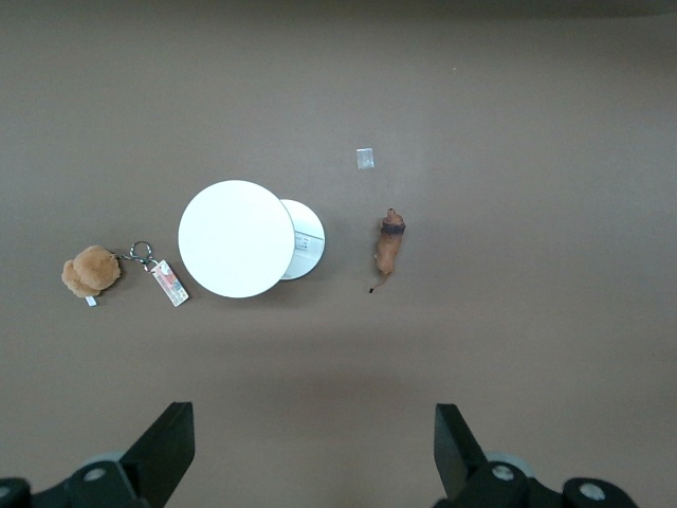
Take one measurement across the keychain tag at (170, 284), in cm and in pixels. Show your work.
Actual size ≈ 6.9 cm
Edge pixels: (157, 265), (182, 301)
Size in the image = √((182 − 157)² + (301 − 265)²) = 44 px
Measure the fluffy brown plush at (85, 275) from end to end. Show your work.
Actual size ≈ 7.8 cm
Edge pixels: (69, 287), (113, 255)
Size in the image = √((113 − 69)² + (287 − 255)²) = 54 px
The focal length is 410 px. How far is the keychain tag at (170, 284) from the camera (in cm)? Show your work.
Depth = focal length × actual size / size in the image = 410 × 6.9 / 44 = 64.3 cm
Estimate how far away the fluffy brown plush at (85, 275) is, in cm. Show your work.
Depth = focal length × actual size / size in the image = 410 × 7.8 / 54 = 59.2 cm
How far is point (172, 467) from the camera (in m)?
0.13
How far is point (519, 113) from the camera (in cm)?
63.1
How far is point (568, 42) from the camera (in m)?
0.62
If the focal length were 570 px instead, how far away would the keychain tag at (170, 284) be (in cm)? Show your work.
Depth = focal length × actual size / size in the image = 570 × 6.9 / 44 = 89.4 cm
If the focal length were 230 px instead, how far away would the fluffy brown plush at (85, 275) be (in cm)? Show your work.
Depth = focal length × actual size / size in the image = 230 × 7.8 / 54 = 33.2 cm
